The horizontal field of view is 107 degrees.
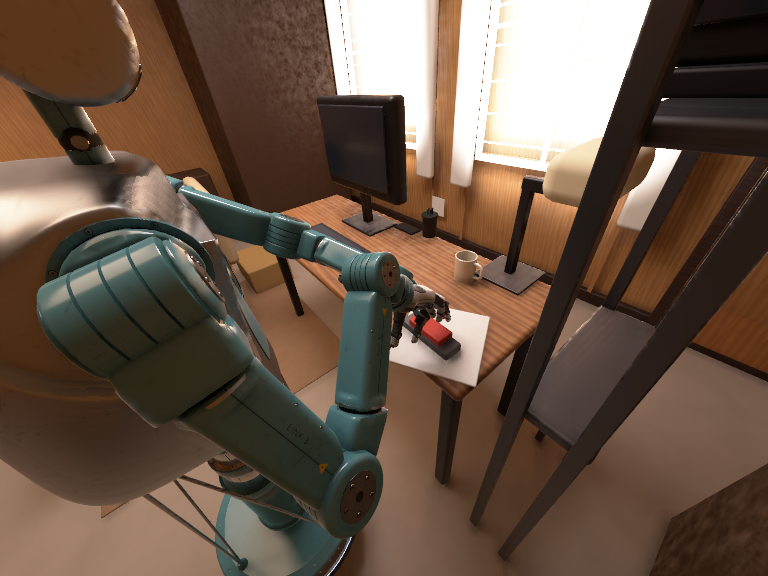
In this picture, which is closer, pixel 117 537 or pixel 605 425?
pixel 605 425

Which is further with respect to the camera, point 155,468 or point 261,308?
point 261,308

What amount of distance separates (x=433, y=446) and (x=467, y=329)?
0.752m

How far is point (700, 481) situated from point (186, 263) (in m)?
1.824

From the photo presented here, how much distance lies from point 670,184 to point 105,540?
6.979 ft

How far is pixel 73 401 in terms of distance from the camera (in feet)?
0.897

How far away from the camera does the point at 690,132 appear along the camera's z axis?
26.5cm

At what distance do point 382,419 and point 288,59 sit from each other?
10.494 feet

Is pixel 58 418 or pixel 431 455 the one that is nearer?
pixel 58 418

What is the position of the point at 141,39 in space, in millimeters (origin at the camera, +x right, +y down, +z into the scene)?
(-2138, -2191, 2502)

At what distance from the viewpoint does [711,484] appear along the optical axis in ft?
3.607

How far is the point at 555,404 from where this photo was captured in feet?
1.930

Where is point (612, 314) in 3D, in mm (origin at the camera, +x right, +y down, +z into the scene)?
(626, 73, 777)

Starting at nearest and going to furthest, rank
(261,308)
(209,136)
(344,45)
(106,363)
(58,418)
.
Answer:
(106,363)
(58,418)
(261,308)
(344,45)
(209,136)

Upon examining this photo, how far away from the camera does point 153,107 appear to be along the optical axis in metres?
2.730

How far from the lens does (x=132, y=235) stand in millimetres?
243

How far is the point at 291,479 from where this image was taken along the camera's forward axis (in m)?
0.288

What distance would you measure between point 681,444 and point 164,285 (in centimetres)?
188.0

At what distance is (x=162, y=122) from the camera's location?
281.4 centimetres

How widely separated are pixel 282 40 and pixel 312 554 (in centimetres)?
339.4

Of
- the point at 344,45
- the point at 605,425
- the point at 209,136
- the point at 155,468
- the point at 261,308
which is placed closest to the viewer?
the point at 155,468

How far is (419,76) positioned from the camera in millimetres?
2080

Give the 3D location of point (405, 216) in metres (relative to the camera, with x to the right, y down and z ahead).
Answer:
(0.236, -0.785, 3.117)
